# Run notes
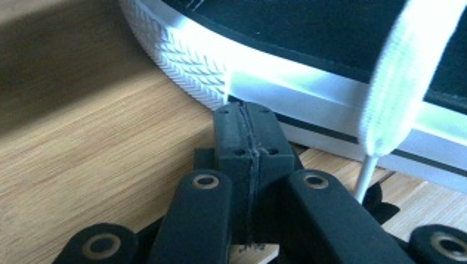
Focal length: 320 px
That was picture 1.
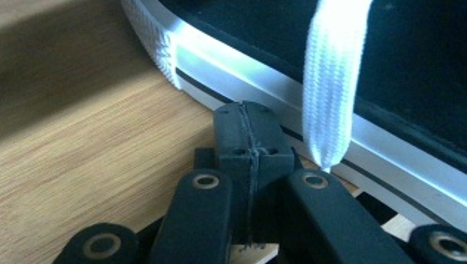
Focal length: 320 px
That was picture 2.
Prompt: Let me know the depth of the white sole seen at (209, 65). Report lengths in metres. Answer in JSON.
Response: {"answer_m": 0.098}

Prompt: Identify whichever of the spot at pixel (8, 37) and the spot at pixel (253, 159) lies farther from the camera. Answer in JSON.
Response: {"answer": "spot at pixel (8, 37)"}

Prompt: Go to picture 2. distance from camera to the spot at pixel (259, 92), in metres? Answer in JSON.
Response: {"answer_m": 0.094}

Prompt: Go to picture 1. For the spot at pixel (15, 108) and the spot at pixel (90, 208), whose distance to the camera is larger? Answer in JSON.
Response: {"answer": "spot at pixel (15, 108)"}

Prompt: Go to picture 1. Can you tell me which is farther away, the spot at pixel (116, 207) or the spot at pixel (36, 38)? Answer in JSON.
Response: {"answer": "spot at pixel (36, 38)"}

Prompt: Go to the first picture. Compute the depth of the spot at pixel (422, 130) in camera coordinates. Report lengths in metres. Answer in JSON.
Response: {"answer_m": 0.100}

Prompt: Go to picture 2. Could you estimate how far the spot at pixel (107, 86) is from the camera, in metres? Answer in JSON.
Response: {"answer_m": 0.133}

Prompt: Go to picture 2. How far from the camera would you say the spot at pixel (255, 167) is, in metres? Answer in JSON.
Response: {"answer_m": 0.076}

